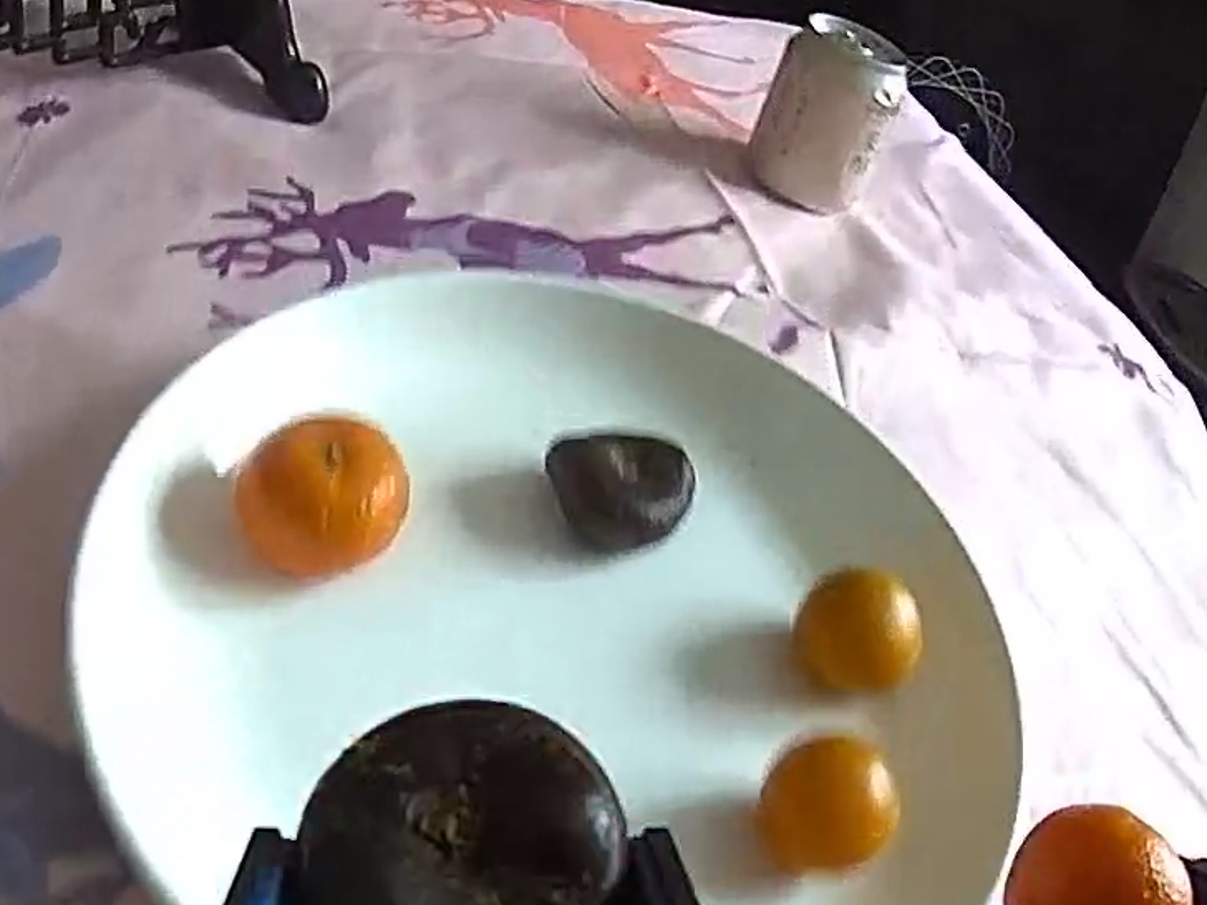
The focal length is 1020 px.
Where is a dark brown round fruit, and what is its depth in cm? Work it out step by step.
Position in the image: (461, 869)
Endpoints: (295, 871), (629, 871)
Size in pixels = 629 - 295 = 334 px
Actual size ~ 3.8 cm
Depth = focal length * actual size / size in pixels = 1020 * 3.8 / 334 = 11.6 cm
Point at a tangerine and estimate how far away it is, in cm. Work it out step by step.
Position in the image: (320, 496)
Endpoints: (238, 527), (403, 466)
Size in pixels = sqrt((403 - 238)**2 + (527 - 466)**2) = 176 px
Actual size ~ 4.5 cm
Depth = focal length * actual size / size in pixels = 1020 * 4.5 / 176 = 26.1 cm
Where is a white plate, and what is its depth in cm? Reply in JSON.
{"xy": [591, 620], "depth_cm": 28.1}
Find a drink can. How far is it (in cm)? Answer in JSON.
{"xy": [826, 110], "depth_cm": 42.0}
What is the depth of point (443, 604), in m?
0.276
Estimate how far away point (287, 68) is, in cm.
42.7
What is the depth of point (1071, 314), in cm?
44.2
